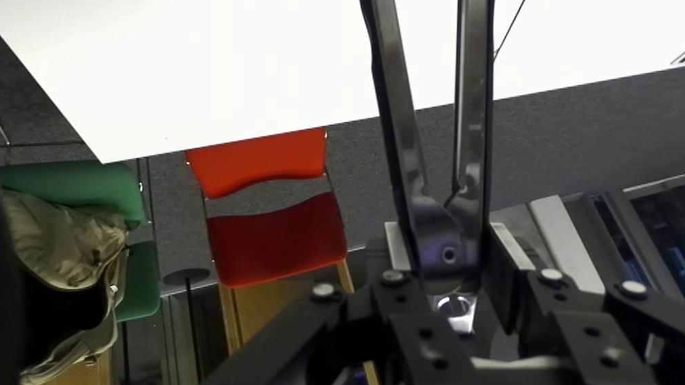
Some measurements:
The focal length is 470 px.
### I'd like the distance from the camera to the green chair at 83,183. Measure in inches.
57.3in

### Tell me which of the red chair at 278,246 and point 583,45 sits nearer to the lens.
point 583,45

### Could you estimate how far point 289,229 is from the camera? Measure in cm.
174.8cm

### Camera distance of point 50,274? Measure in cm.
131.6cm

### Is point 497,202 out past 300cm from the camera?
yep

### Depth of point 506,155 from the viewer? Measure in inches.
124.5in

